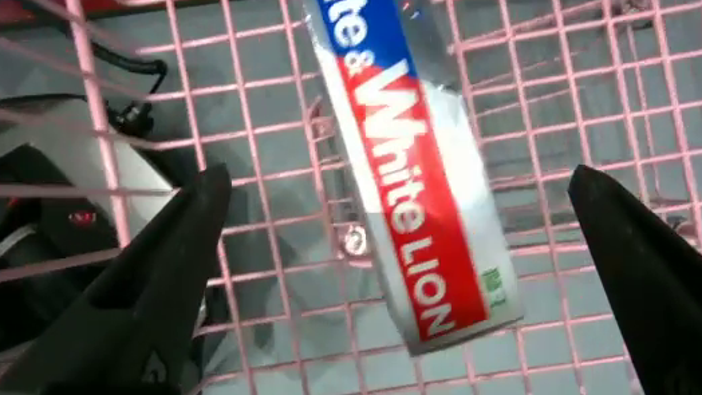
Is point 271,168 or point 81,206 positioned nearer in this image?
point 81,206

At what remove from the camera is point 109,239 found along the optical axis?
2.039ft

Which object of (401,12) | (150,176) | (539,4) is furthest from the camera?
(539,4)

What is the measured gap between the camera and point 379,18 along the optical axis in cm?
14.2

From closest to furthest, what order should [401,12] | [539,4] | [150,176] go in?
[401,12], [150,176], [539,4]

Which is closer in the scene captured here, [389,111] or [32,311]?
[389,111]

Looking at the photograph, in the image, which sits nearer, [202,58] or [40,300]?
[40,300]

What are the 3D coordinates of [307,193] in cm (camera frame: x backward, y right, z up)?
(-82.6, -8.4, 0.7)

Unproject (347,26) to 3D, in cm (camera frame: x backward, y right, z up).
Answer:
(-14.3, -0.1, 5.6)

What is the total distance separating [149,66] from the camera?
705 mm

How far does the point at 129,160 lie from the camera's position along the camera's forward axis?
0.623 meters

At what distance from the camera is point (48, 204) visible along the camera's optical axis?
2.059ft

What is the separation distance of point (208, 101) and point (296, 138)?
0.189 metres

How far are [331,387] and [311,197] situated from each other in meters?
0.349

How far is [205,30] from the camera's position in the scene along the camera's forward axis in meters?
0.849

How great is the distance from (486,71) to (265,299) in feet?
1.906

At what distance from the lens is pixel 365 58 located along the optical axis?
143 mm

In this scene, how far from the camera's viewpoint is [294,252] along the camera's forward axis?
0.804 meters

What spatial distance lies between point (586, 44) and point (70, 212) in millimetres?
874

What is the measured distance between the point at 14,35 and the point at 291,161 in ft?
1.841

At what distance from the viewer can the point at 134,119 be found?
0.649m

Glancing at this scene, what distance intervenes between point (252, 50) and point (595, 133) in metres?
0.665

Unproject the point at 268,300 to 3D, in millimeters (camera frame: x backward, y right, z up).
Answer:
(-813, -154, -190)
